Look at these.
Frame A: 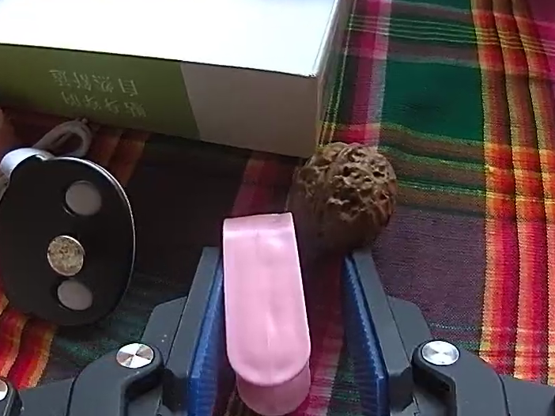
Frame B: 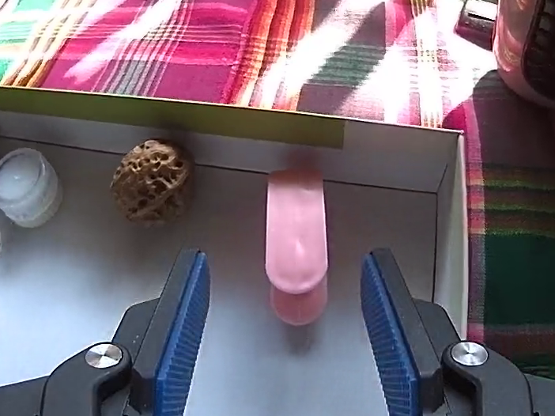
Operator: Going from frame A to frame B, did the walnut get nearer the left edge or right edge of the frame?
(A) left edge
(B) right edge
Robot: A
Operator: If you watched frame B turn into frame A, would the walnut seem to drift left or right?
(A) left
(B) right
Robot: B
